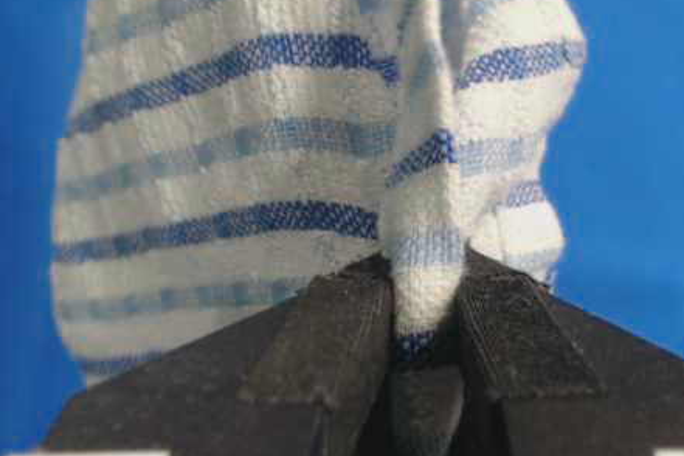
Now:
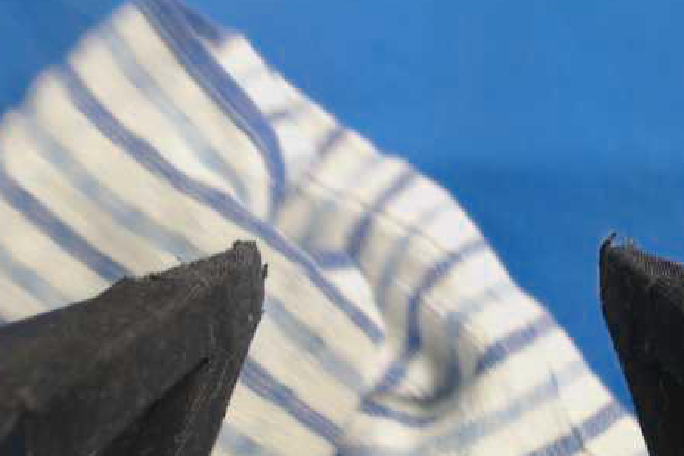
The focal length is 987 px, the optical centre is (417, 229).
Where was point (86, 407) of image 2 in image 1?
on the gripper
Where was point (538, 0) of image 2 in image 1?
[563, 178]
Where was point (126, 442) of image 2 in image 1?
on the gripper
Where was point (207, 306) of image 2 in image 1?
on the gripper
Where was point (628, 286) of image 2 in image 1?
on the gripper
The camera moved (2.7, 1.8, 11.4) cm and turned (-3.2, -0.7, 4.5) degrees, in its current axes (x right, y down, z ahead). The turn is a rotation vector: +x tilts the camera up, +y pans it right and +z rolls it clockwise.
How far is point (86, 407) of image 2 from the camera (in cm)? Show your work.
In image 1: it moves with the camera, so can't triangulate
Depth ≈ 10.2 cm
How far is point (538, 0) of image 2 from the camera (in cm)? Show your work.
In image 1: (563, 178)
Lens distortion: small
Without the rotation = (563, 178) rotated by (3.2, 0.7, -4.5) degrees = (569, 111)
Disparity in y = 111 - 0 = 111 px
Pixels from centre = 111 - 229 = -118 px
Depth = (focal length * move down - pixels from centre * move ahead) / disparity = (987 * 1.8 - (-118) * 11.4) / 111 = (1776.6 - (-1345.2)) / 111 = 3121.8 / 111 = 28.1 cm
